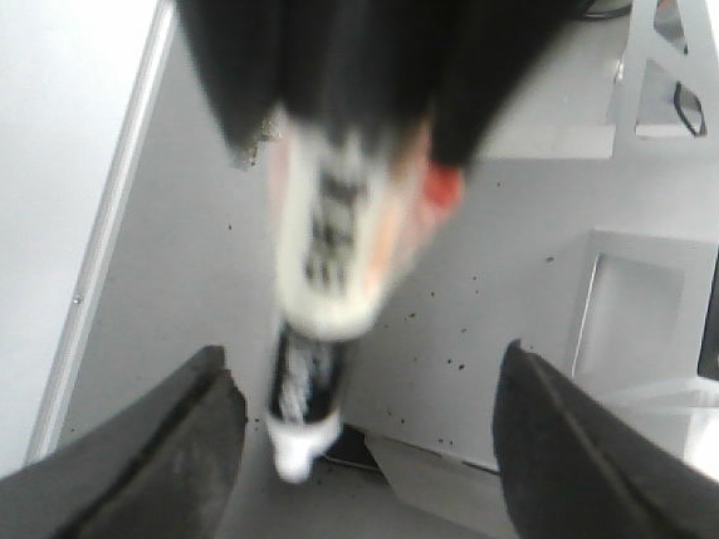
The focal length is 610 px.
<question>The point at x=201, y=244 — depth in inches?</question>
<answer>Maybe 40.0 inches.</answer>
<question>Need to know if the point at x=484, y=251 is further from the camera than the point at x=120, y=87.</question>
<answer>Yes.</answer>
<question>Distance of the point at x=704, y=434 from the lens in inches?</question>
<answer>That's 17.3 inches.</answer>
<question>Depth to the point at x=179, y=315, please. [inches]</question>
<answer>About 39.4 inches.</answer>
<question>Out of the point at x=551, y=43 and the point at x=208, y=422, which is closer in?</question>
<answer>The point at x=551, y=43 is closer to the camera.</answer>
